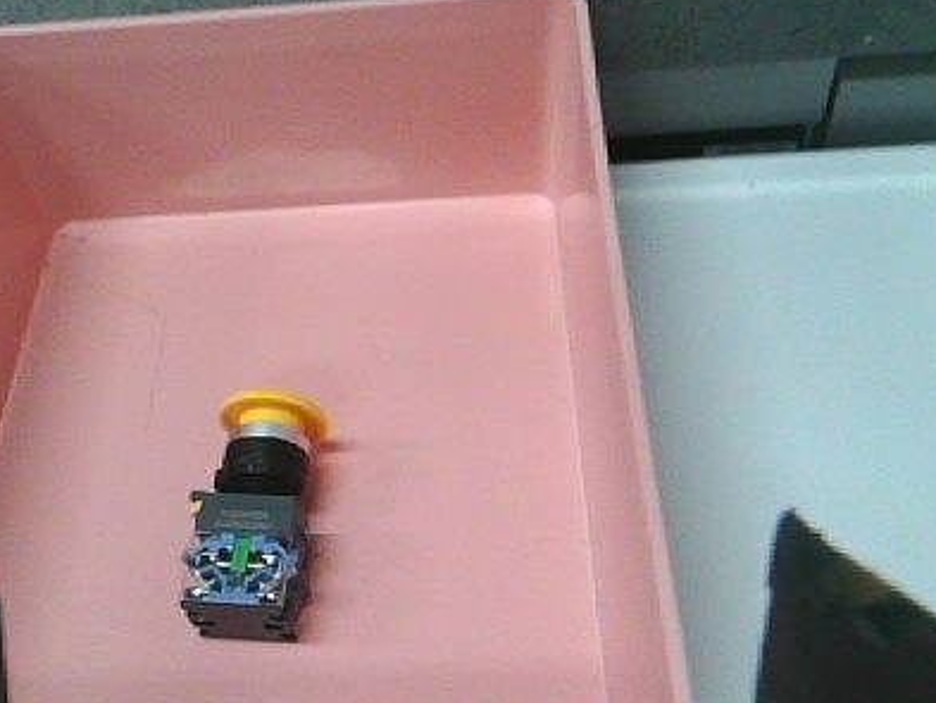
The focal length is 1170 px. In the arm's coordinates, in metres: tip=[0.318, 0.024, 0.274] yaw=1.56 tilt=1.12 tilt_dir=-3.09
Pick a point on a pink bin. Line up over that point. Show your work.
Pink bin: pixel (644, 496)
Going straight down, the gripper lands: below the picture
Offset right in the picture ~ 0.050 m
Offset up in the picture ~ 0.112 m
Picture right, in the arm's axes = (cos(yaw), sin(yaw)) = (cos(1.56), sin(1.56)) = (0.011, 1.000)
Picture up, in the arm's axes = (-sin(yaw), cos(yaw)) = (-1.000, 0.011)
Move = offset right * picture right + offset up * picture up = 0.050 * (0.011, 1.000) + 0.112 * (-1.000, 0.011) = (-0.111, 0.051) m
New position = tip + move = (0.318, 0.024) + (-0.111, 0.051) = (0.207, 0.075) m
Distance to move = sqrt((-0.111)**2 + 0.051**2) = 0.122 m
Lined up before the move (within 0.02 m)? 0.122 >= 0.02, so no
